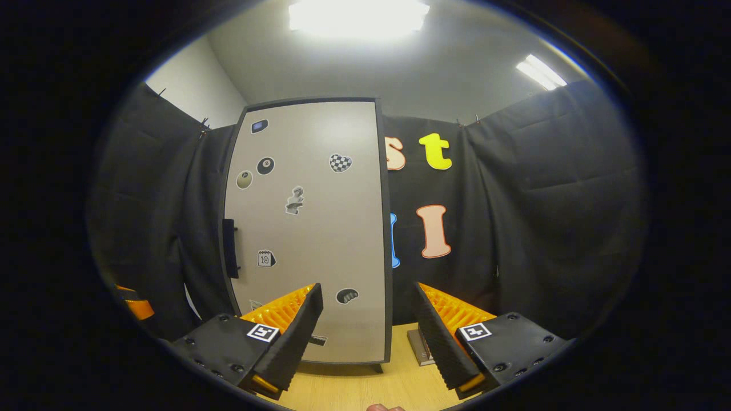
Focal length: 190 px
- distance to the spot at pixel x=420, y=279 minus distance to the spot at pixel x=358, y=178: 64.2 centimetres
- distance to the spot at pixel x=428, y=164 minus distance to the cabinet door at pixel x=308, y=228: 69.5 centimetres
- distance to the spot at pixel x=213, y=234 minus distance to the spot at pixel x=227, y=166: 34.0 centimetres
- Euclidean the cabinet door at pixel x=308, y=228–the spot at pixel x=222, y=258: 22.2 centimetres
